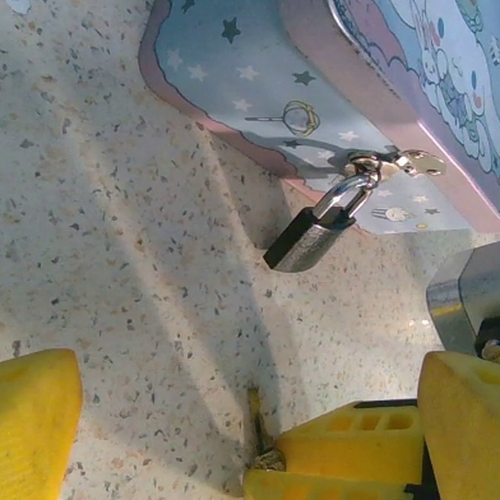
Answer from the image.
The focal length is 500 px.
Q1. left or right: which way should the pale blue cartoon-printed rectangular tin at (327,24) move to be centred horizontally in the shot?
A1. Left

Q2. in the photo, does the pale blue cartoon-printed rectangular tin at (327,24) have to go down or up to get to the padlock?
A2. Down

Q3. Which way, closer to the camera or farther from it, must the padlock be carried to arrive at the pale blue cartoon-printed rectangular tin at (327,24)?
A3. Closer

